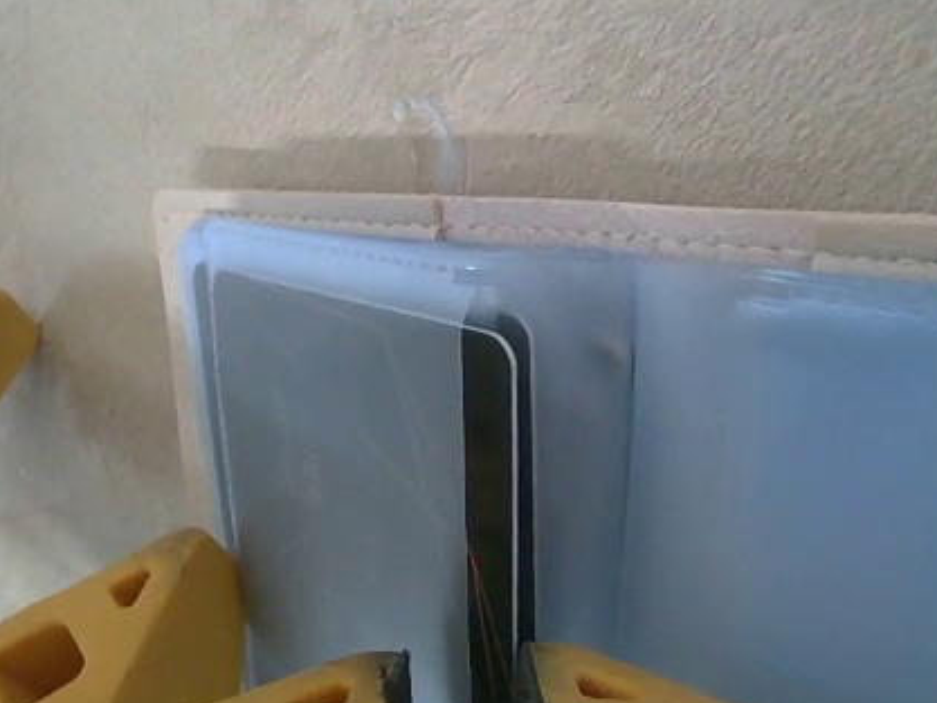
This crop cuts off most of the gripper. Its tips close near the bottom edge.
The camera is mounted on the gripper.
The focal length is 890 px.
Operator: In the left-right direction, how far is the card holder at pixel (877, 508) from the fingers?
Robot: Right: 3.5 cm.
Operator: Work out how far the card holder at pixel (877, 508) is from the camera's viewpoint.
Robot: 7.5 cm.
Operator: wrist cam: the card holder at pixel (877, 508) above or below the jaws' center line, how far
Robot: Up: 2.8 cm.
